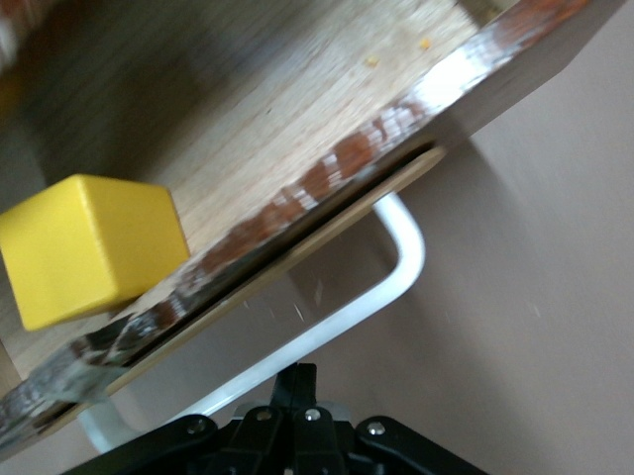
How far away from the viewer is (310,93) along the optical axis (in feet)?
0.563

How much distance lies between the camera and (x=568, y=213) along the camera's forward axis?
0.247 metres

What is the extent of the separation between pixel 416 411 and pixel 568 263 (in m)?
0.146

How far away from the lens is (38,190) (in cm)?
21.3

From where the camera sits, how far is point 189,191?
0.626 feet

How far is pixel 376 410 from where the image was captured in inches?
11.39

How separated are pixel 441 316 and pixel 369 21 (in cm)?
19.5

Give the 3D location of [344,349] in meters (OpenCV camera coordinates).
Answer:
(0.019, 0.083, 0.295)

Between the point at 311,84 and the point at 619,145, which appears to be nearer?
the point at 311,84

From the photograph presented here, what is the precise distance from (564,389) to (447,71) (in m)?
0.248

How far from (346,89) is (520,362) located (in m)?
0.214

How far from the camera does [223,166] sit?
185mm

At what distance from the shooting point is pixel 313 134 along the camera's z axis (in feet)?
0.566

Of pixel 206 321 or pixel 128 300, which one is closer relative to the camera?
pixel 206 321

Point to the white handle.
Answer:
(327, 321)

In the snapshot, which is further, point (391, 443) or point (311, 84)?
point (311, 84)

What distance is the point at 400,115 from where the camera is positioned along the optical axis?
97mm

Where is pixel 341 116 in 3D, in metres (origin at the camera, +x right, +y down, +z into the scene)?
(0.009, -0.055, 0.168)
